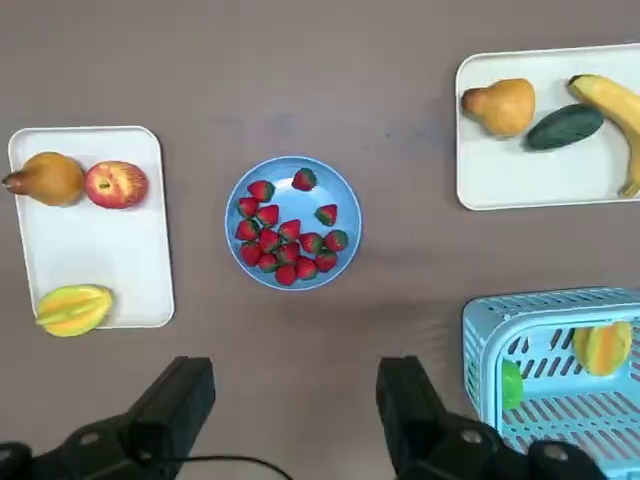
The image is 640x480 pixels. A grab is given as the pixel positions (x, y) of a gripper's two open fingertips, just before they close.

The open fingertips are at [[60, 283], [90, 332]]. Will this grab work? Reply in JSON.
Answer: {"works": true}

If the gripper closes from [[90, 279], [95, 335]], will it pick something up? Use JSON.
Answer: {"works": true}

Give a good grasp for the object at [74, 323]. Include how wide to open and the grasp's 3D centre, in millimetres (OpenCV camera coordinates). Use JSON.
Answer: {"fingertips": [[75, 278], [82, 336]], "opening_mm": 90, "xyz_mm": [-365, 96, 574]}

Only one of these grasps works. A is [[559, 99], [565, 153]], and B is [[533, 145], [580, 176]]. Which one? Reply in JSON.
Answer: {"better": "A", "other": "finger_hits_object"}

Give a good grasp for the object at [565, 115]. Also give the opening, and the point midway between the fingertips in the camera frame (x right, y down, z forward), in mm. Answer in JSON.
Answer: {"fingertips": [[551, 103], [563, 152]], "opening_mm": 71, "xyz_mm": [336, -167, 551]}

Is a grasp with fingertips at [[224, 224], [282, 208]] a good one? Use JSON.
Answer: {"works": true}

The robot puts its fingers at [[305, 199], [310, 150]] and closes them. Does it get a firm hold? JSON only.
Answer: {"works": true}

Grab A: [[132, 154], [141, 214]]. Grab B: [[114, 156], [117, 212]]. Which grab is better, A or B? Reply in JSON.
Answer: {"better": "B", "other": "slips"}

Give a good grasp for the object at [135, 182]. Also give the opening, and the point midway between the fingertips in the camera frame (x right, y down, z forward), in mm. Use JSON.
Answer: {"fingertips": [[115, 154], [122, 215]], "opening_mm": 86, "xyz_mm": [-290, -84, 547]}

